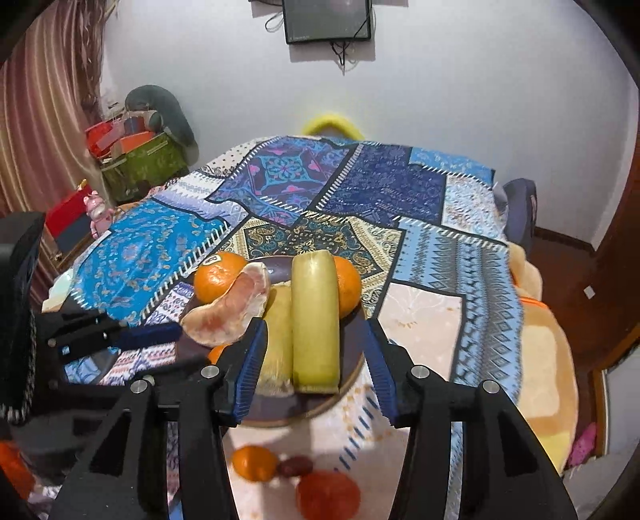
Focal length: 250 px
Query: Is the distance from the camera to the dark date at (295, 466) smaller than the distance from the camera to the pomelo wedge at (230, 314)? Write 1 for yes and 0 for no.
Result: 1
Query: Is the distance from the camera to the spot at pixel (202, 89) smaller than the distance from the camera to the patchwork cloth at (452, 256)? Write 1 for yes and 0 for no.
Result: 0
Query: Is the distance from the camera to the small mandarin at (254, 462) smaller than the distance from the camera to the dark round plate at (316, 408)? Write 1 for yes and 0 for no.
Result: 1
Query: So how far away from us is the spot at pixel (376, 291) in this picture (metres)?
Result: 0.278 metres.
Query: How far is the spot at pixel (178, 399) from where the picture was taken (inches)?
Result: 2.5 inches.
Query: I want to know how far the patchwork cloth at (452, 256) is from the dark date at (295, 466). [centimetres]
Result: 31.7 centimetres.
